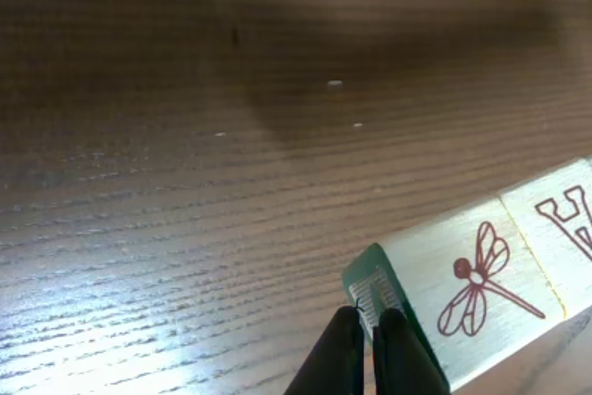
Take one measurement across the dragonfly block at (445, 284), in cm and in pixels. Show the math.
True size ≈ 3.1 cm
Edges: (413, 228), (492, 365)
Apparent size = √((492 - 413)² + (365 - 228)²) = 158 px
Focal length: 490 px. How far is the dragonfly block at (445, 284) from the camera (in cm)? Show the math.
Depth = focal length · true size / apparent size = 490 · 3.1 / 158 = 9.6 cm
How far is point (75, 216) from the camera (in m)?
0.13
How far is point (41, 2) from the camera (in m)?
0.12
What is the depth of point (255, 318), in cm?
16.5
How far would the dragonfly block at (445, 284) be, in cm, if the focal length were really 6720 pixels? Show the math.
Depth = focal length · true size / apparent size = 6720 · 3.1 / 158 = 131.8 cm
